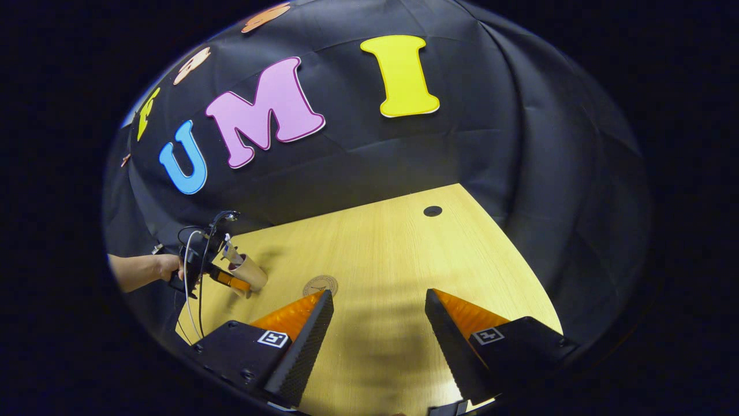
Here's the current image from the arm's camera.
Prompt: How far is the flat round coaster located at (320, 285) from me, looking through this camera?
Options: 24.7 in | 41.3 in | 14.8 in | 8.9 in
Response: 14.8 in

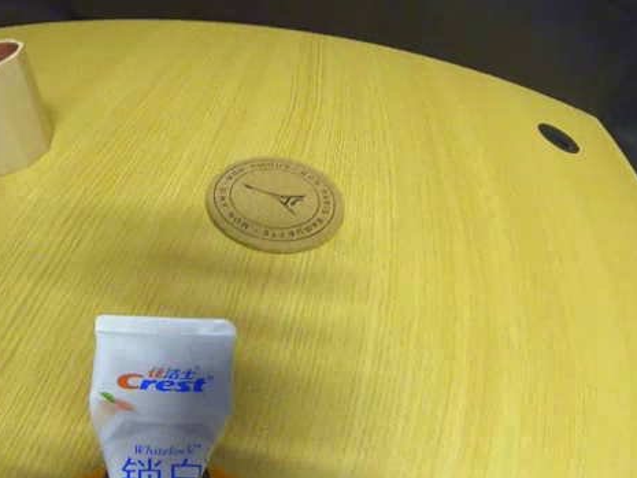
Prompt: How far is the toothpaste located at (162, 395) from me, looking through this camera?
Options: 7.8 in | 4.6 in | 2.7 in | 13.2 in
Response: 4.6 in

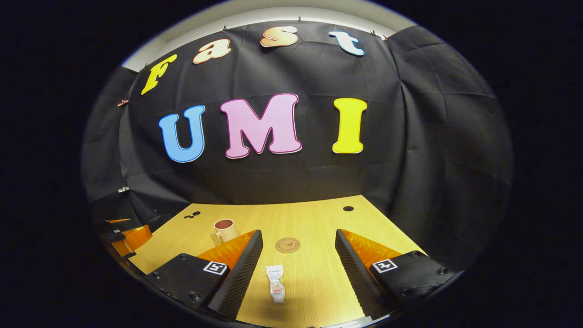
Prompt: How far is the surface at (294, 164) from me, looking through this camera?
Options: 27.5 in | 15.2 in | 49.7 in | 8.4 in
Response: 27.5 in

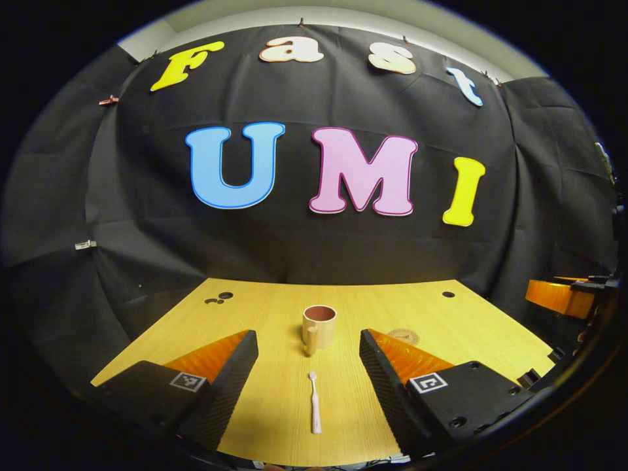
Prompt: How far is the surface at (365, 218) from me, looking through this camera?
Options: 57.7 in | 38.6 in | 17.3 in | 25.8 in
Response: 25.8 in

